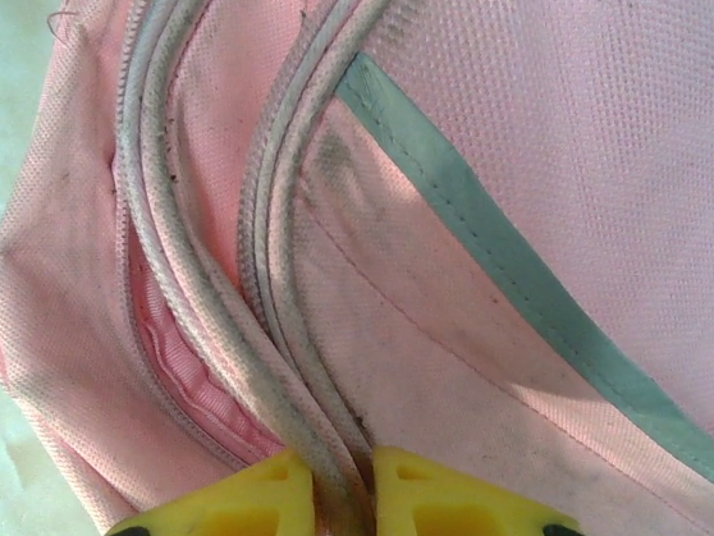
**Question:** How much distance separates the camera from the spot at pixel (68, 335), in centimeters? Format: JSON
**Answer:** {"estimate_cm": 9.9}

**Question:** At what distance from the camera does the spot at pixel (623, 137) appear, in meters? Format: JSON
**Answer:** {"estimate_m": 0.111}

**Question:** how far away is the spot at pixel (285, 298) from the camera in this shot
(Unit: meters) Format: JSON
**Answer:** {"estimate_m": 0.096}

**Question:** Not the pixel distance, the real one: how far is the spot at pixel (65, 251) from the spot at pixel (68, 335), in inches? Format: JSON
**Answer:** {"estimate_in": 0.7}

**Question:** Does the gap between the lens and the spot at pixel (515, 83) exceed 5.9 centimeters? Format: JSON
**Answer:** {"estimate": true}

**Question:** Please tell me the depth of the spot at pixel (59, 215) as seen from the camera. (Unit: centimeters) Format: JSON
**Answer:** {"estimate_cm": 10.1}

